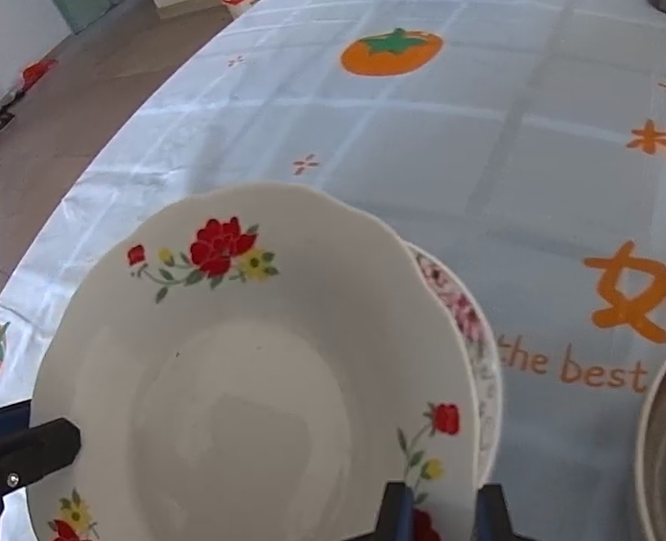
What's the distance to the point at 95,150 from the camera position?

252.9 cm.

